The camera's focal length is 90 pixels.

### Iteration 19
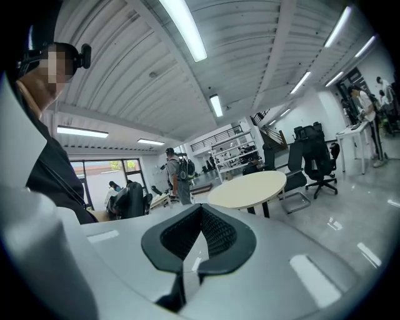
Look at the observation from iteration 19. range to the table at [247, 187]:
1.05 meters.
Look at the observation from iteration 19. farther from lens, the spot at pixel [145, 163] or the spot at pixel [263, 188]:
The spot at pixel [145, 163].

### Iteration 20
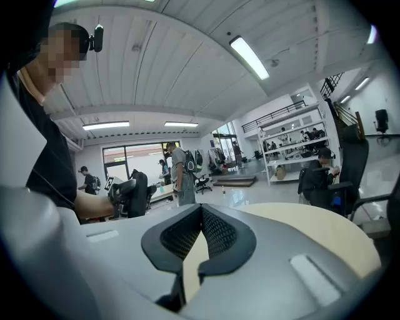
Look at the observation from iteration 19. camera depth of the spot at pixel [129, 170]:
3.72 meters.
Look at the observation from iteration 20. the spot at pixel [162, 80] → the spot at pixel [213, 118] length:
2.35 meters.
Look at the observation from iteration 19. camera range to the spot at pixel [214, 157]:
4.02 meters.
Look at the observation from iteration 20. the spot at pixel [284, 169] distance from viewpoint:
2.17 meters.
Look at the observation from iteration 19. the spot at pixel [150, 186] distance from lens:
4.32 meters.
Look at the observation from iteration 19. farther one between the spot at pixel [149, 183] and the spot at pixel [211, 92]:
The spot at pixel [149, 183].
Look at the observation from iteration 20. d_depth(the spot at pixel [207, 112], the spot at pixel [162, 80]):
1.79 meters.
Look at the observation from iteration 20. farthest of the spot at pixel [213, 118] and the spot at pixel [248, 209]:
The spot at pixel [213, 118].
